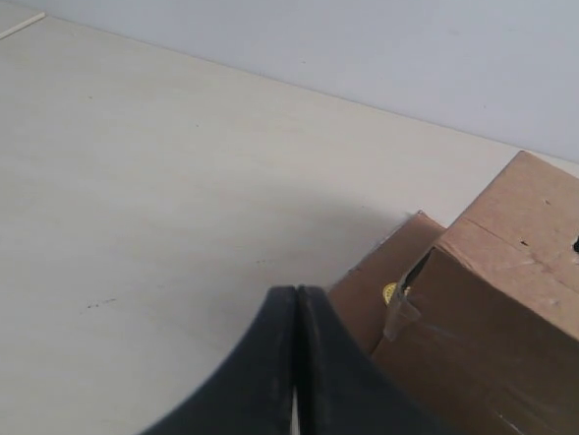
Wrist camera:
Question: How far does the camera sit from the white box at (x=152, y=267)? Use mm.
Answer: I can't spot any white box.

Question: Give a pixel on the box, and its distance along the optical axis in mm.
Answer: (x=515, y=311), 258 mm

Question: How far away from the viewer does pixel (x=168, y=238) sit? Use mm.
Answer: Somewhere near 382 mm.

Question: How far is pixel (x=518, y=301) from where the picture was taken? Use mm.
Answer: Estimated at 255 mm.

